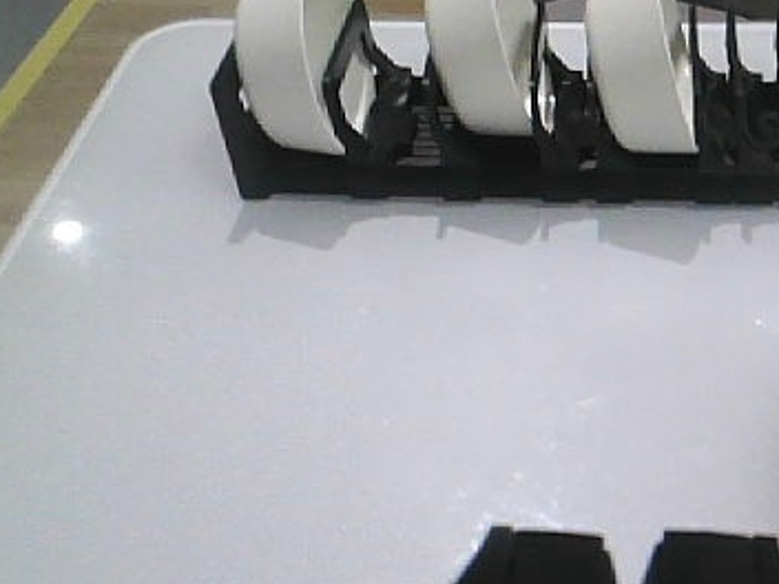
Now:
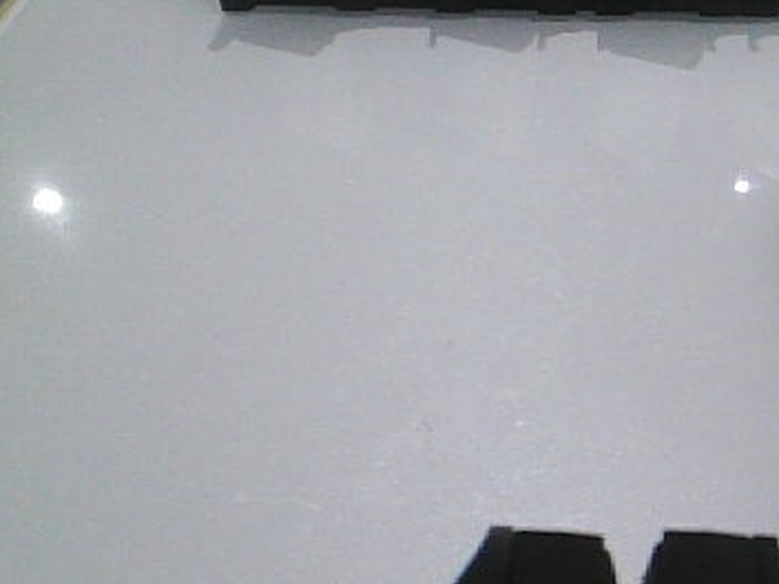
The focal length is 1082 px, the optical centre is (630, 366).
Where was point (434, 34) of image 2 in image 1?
[443, 224]
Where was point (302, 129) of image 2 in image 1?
[317, 335]
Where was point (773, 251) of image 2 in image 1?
[760, 474]
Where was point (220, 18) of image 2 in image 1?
[239, 207]
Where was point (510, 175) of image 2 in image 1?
[513, 387]
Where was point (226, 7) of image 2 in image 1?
[245, 196]
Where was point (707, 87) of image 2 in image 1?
[701, 284]
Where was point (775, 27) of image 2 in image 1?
[768, 215]
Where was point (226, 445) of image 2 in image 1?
out of view
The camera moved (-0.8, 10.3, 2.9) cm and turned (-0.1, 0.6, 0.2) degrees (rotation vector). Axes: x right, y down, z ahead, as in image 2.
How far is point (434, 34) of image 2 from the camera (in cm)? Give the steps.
Same point in image 1: (443, 224)
Lens distortion: small
Corrected for the turn = (443, 224) rotated by (0.1, -0.6, -0.2) degrees = (431, 222)
Shift in y = 222 − 34 = 188 px
Pixels from centre = 222 − 366 = -144 px
Depth = (focal length × move down − pixels from centre × move ahead) ÷ shift = (1082 × 10.3 − (-144) × 2.9) ÷ 188 = (11144.6 − (-417.6)) ÷ 188 = 11562.2 ÷ 188 = 61.5 cm
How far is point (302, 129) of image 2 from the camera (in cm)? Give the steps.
Same point in image 1: (317, 335)
Lens distortion: small
Corrected for the turn = (317, 335) rotated by (0.1, -0.6, -0.2) degrees = (305, 334)
Shift in y = 334 − 129 = 205 px
Pixels from centre = 334 − 366 = -32 px
Depth = (focal length × move down − pixels from centre × move ahead) ÷ shift = (1082 × 10.3 − (-32) × 2.9) ÷ 205 = (11144.6 − (-92.8)) ÷ 205 = 11237.4 ÷ 205 = 54.8 cm
